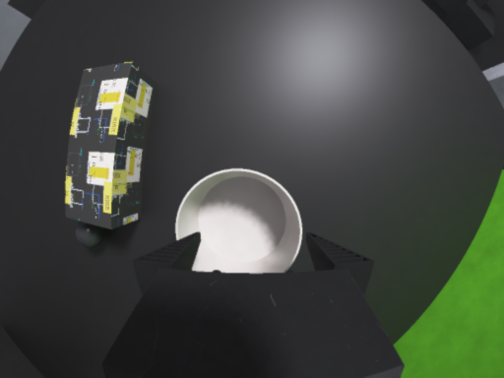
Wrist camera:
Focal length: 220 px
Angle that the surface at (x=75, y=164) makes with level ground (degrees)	0 degrees
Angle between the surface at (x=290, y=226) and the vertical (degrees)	7 degrees
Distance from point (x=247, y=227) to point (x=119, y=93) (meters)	0.201 metres
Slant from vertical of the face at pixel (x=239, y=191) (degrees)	90 degrees
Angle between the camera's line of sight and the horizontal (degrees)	86 degrees
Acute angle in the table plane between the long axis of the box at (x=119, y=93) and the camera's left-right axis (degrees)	84 degrees
